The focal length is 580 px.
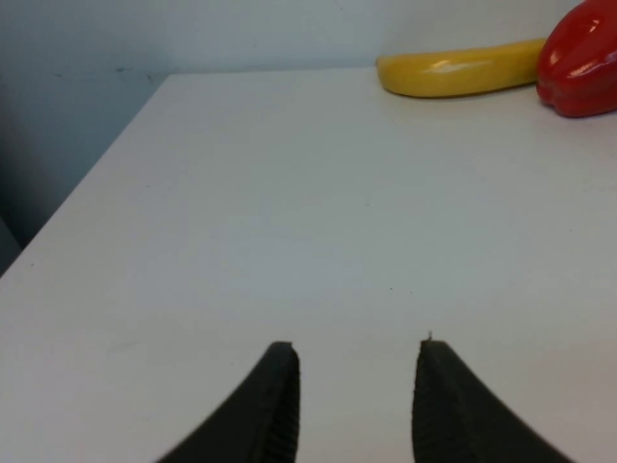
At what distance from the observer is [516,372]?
0.894ft

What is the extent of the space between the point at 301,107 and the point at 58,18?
268mm

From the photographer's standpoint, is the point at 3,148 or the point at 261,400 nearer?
the point at 261,400

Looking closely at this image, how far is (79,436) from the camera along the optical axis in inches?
11.12

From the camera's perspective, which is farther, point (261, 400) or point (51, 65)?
point (51, 65)

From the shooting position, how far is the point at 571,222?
1.142 ft

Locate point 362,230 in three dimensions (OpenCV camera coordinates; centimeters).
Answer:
(3.4, -0.1, 36.9)

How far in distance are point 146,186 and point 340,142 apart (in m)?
0.15

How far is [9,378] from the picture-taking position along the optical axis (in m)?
0.32

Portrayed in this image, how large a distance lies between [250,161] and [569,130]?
242mm

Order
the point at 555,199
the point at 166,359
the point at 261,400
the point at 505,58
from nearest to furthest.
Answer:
the point at 261,400, the point at 166,359, the point at 555,199, the point at 505,58

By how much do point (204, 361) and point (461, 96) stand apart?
316 millimetres

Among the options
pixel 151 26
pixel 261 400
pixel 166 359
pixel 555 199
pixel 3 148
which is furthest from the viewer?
pixel 3 148

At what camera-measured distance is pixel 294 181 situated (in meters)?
0.42

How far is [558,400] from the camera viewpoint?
258mm

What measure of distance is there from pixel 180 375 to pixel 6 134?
0.52m

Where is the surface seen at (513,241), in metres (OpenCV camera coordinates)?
(0.123, 0.006, 0.342)

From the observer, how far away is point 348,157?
1.438 feet

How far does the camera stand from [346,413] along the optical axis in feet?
0.89

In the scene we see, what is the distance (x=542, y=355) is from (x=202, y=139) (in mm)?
322

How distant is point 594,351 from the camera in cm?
27.5

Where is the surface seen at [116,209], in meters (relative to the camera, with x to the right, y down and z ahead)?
(-0.137, -0.016, 0.425)

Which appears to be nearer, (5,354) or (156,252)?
(5,354)
